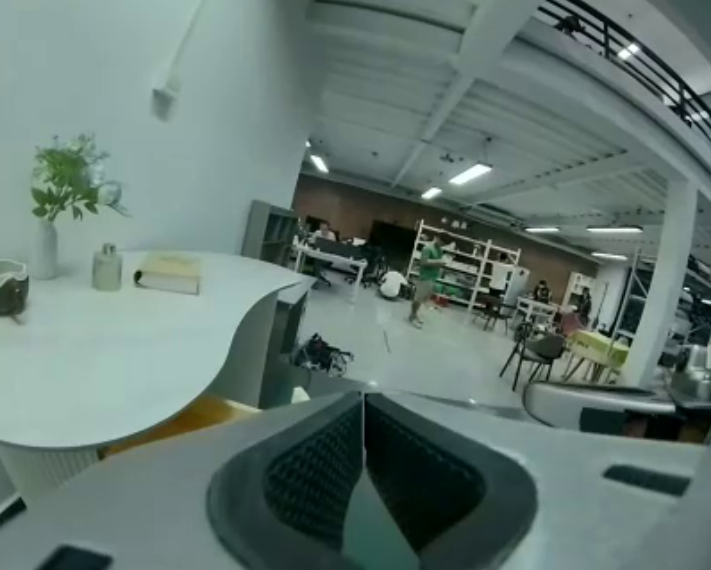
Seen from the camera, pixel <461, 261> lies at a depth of 4.83 m.
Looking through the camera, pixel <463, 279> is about 4.91 m away.
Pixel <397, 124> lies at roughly 3.23 m from the camera.
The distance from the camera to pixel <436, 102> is 2.45 m.
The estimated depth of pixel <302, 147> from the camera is 2.35 m.
